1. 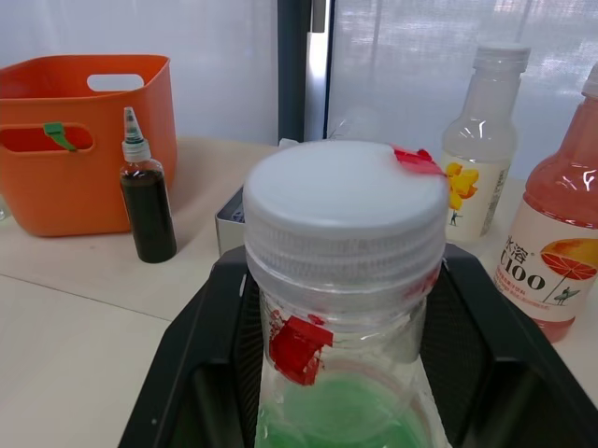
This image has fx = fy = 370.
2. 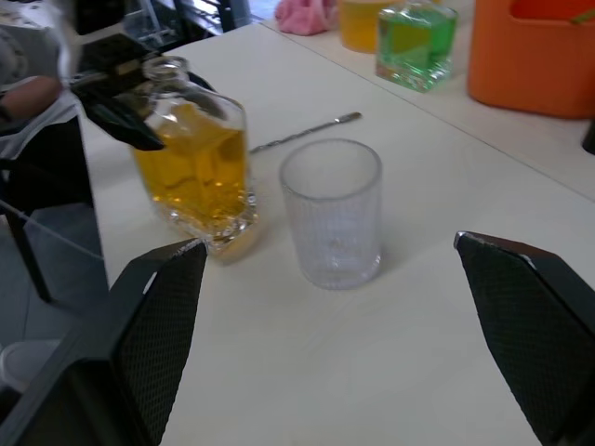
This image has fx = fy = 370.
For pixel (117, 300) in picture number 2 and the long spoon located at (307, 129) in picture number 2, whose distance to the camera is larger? the long spoon located at (307, 129) in picture number 2
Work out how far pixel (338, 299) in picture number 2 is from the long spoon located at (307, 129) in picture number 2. 9.7 in
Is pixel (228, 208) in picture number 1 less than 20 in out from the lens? yes
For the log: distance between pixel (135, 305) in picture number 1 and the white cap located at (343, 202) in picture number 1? 11.6 in
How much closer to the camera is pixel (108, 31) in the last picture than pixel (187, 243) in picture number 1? 4.5 in
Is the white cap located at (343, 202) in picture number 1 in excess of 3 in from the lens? no
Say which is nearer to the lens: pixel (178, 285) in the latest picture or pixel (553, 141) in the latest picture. pixel (178, 285) in the latest picture
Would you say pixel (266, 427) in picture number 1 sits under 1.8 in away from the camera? no
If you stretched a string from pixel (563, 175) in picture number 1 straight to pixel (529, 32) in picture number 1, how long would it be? 18.8 in
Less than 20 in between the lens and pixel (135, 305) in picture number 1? yes
